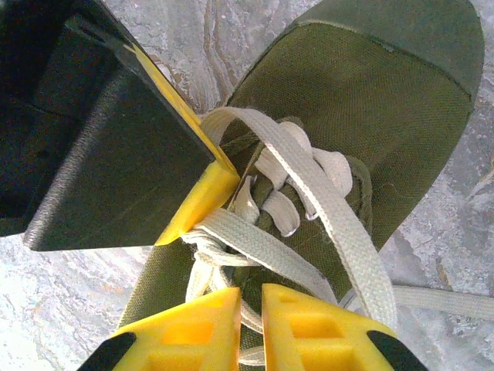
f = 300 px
Operator: Need the left-right offset of the shoe seen at (386, 100) wrt the fingertips. In cm, please. Round it. Digits only. Use signs: + is left.
Robot: -6
Operator: How far past the fingertips, in the pointing direction, is the shoe seen at (386, 100)? In cm, please. Round it. Digits only.
Robot: 6
